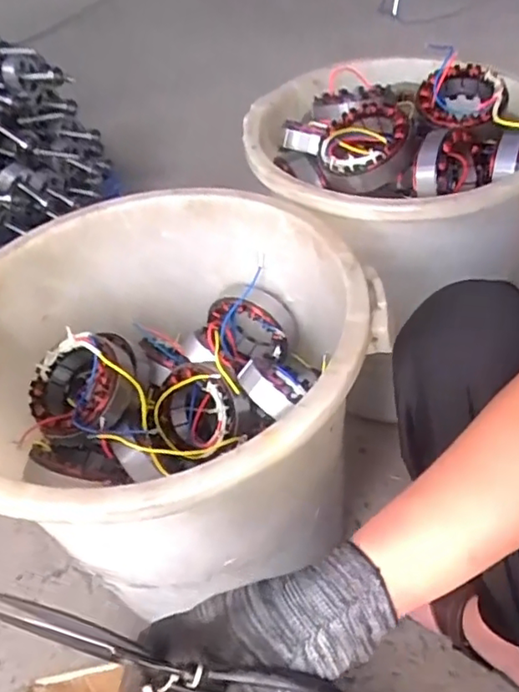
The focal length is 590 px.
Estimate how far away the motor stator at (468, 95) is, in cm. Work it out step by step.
Endpoints: (416, 96), (508, 96)
True span ≈ 11.7 cm
Span in pixels = 508 - 416 = 92 px
Depth = focal length × true span / span in pixels = 590 × 11.7 / 92 = 75.0 cm
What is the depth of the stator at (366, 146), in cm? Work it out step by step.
Endpoints: (320, 148), (414, 148)
True span ≈ 11.4 cm
Span in pixels = 414 - 320 = 94 px
Depth = focal length × true span / span in pixels = 590 × 11.4 / 94 = 71.6 cm
